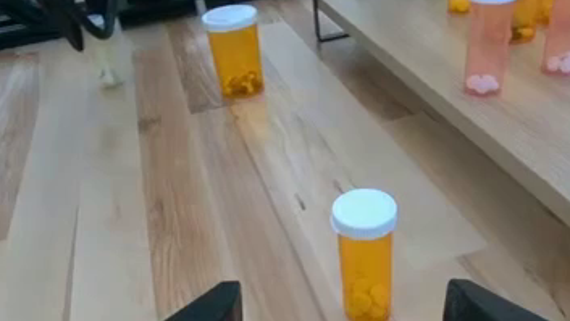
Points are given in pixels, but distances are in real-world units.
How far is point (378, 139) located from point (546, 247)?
144 mm

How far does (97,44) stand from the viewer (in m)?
0.616

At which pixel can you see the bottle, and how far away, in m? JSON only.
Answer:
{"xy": [364, 258], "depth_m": 0.217}

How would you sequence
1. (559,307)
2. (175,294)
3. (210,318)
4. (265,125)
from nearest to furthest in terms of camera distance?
(210,318), (559,307), (175,294), (265,125)

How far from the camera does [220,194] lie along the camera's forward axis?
0.343m

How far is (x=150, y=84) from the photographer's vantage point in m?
0.512

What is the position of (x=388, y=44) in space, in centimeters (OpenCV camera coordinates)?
(7.7, -8.6, 40.0)

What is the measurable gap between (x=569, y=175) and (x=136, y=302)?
0.222 m

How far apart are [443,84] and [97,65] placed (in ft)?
1.207

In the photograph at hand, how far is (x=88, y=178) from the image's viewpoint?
0.378 m

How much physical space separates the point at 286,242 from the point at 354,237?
0.090 meters

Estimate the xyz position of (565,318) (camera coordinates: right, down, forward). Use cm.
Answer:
(12.7, 7.2, 22.8)

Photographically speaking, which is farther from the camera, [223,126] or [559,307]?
[223,126]

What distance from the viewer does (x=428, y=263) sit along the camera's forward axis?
26.7cm

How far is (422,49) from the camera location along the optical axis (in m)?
0.386

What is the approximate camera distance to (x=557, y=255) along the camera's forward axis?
26.1 cm

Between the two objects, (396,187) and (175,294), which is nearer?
(175,294)

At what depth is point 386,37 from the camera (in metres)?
0.412
